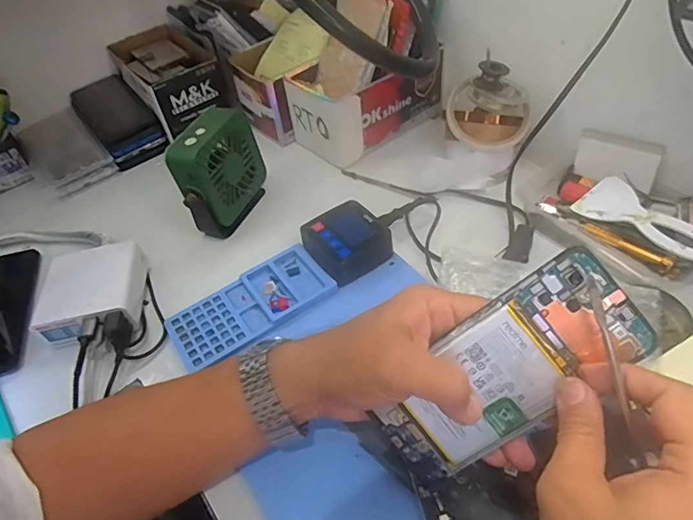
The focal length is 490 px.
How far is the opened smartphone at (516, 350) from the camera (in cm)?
28.4
